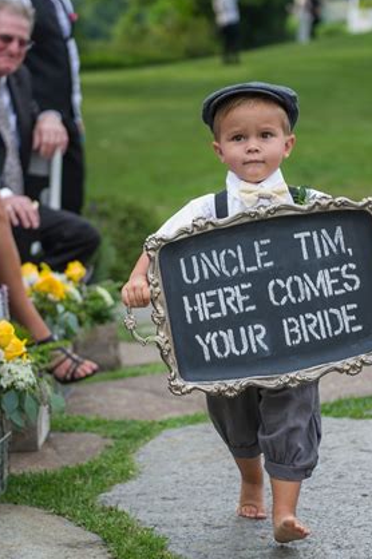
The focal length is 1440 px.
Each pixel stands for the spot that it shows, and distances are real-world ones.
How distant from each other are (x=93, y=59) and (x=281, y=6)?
12807 mm

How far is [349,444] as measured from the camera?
4.82 meters

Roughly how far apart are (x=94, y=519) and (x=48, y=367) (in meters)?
1.48

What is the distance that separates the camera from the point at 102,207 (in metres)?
9.80

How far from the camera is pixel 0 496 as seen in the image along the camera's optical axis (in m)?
4.40

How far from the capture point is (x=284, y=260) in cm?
378

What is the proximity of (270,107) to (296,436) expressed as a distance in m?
0.86

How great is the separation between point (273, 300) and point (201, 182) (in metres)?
11.3

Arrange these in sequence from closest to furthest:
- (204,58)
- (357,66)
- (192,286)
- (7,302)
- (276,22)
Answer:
(192,286) → (7,302) → (357,66) → (204,58) → (276,22)

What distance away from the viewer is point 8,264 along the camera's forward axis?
530 cm

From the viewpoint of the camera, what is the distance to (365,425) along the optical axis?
5.08m

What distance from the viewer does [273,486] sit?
3776 mm

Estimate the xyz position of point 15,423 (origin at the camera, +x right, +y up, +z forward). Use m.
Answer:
(-0.53, -0.45, 4.48)

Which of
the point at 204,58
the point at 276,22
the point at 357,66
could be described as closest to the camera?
the point at 357,66

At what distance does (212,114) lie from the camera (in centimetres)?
383

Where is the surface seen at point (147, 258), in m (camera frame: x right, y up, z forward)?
(-0.10, 0.05, 3.74)

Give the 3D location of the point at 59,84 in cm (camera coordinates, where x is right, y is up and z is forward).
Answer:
(-67, 104, 772)

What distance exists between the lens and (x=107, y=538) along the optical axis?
390cm

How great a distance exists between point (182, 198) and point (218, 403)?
33.5ft

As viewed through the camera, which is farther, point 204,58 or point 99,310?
point 204,58

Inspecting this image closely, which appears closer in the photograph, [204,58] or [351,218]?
[351,218]

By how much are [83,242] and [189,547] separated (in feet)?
9.63

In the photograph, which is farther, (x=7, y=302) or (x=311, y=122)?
(x=311, y=122)
